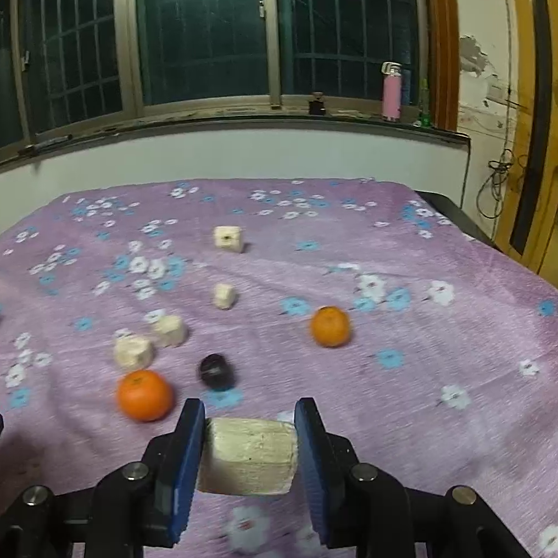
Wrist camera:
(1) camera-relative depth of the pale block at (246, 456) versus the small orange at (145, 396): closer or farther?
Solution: closer
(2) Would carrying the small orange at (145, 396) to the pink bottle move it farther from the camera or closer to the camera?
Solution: farther
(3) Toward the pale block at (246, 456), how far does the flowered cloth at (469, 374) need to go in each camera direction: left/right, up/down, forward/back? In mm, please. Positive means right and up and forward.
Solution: -159, -5, -103
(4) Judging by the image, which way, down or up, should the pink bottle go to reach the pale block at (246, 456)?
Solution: down
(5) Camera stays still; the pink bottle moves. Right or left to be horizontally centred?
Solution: left
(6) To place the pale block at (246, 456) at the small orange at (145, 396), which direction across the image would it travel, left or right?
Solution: left
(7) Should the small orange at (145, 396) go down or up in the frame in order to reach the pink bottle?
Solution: up
